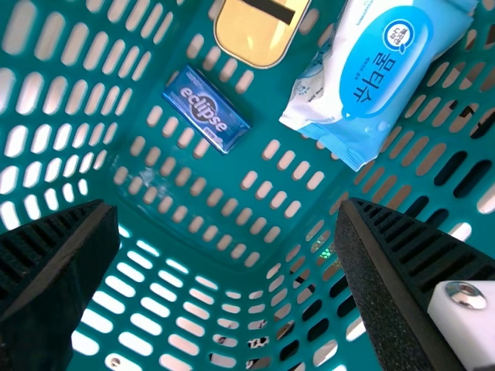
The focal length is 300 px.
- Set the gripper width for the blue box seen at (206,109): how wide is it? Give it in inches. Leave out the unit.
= 1.5
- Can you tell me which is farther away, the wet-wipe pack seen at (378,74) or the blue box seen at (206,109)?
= blue box
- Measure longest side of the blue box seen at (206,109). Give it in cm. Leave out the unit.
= 7.5
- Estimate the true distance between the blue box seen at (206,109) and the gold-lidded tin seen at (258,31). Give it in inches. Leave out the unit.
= 3.1
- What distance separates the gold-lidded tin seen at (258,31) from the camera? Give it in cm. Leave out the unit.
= 21.7
